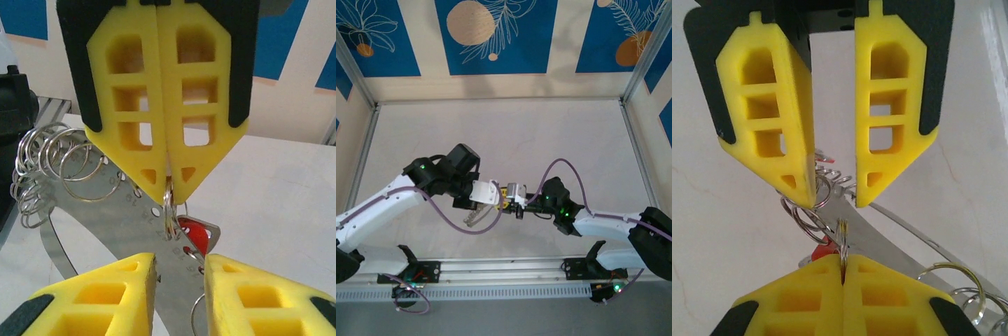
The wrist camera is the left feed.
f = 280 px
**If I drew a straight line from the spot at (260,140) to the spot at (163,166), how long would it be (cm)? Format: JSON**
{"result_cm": 61.7}

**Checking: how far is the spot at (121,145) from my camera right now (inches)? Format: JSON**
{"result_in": 3.5}

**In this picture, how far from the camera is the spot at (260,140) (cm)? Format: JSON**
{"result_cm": 66.1}

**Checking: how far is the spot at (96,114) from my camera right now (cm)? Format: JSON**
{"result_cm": 8.4}

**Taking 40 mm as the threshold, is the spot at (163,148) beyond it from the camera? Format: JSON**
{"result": true}

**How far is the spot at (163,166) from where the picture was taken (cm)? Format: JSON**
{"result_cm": 9.0}

